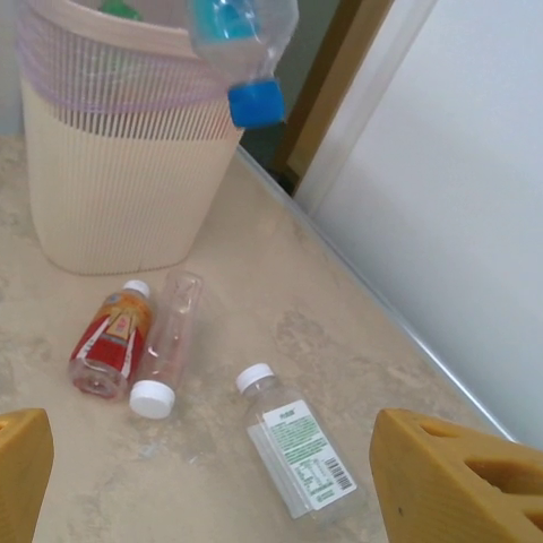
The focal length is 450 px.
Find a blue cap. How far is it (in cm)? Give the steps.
Location: (255, 102)
Opposite edges: (230, 109), (283, 100)
Span in pixels = √((283 - 230)² + (109 - 100)²) = 54 px
Physical span ≈ 3.0 cm
Distance = focal length · physical span / span in pixels = 450 · 3.0 / 54 = 25.0 cm
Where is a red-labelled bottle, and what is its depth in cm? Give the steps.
Location: (104, 359)
Opposite edges: (88, 326), (142, 349)
Span in pixels = √((142 - 88)² + (349 - 326)²) = 59 px
Physical span ≈ 5.6 cm
Distance = focal length · physical span / span in pixels = 450 · 5.6 / 59 = 42.7 cm
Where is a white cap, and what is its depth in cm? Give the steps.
Location: (152, 398)
Opposite edges: (130, 392), (172, 406)
Span in pixels = √((172 - 130)² + (406 - 392)²) = 44 px
Physical span ≈ 4.0 cm
Distance = focal length · physical span / span in pixels = 450 · 4.0 / 44 = 40.9 cm
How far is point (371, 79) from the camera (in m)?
0.706
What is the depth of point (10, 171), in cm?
63.6
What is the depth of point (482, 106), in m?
0.578
